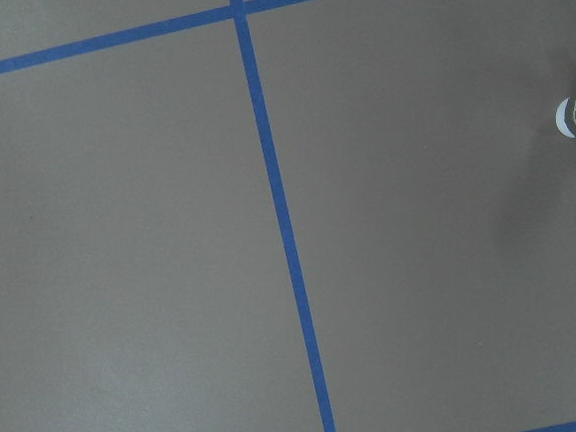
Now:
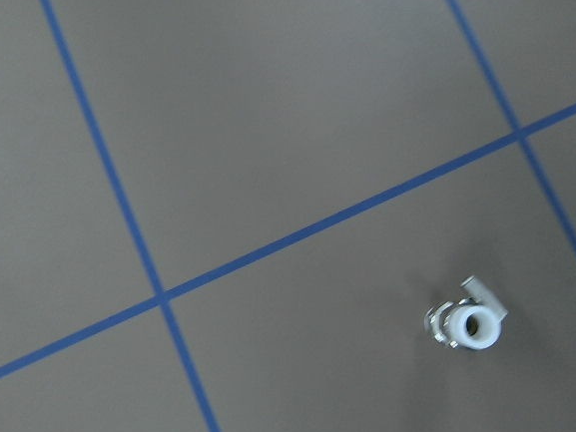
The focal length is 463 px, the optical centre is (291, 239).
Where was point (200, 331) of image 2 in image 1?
[277, 66]
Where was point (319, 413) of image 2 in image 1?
[400, 193]
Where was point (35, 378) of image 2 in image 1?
[70, 83]
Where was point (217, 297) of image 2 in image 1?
[306, 26]
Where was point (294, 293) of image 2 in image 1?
[405, 42]
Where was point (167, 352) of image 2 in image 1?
[233, 83]
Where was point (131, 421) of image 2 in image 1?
[178, 157]
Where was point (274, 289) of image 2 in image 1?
[380, 31]
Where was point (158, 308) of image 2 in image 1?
[230, 25]
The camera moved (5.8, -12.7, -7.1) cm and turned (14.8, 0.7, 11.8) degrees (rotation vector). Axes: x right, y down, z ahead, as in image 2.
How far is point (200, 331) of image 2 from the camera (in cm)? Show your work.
Match in image 1: (277, 66)
Lens distortion: small
Corrected for the turn = (277, 66) rotated by (-14.8, -0.7, -11.8) degrees = (251, 199)
Parallax in y = 199 - 331 = -132 px
Pixels from centre = 199 - 239 = -40 px
Depth = (focal length * move down - pixels from centre * move ahead) / parallax = (463 * (-12.7) - (-40) * (-7.1)) / (-132) = (-5880.1 - 284) / (-132) = -6164.1 / (-132) = 46.7 cm
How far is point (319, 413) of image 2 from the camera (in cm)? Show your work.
Match in image 1: (400, 193)
Lens distortion: small
Corrected for the turn = (400, 193) rotated by (-14.8, -0.7, -11.8) degrees = (395, 292)
Parallax in y = 292 - 413 = -121 px
Pixels from centre = 292 - 239 = 53 px
Depth = (focal length * move down - pixels from centre * move ahead) / parallax = (463 * (-12.7) - 53 * (-7.1)) / (-121) = (-5880.1 - (-376.3)) / (-121) = -5503.8 / (-121) = 45.5 cm
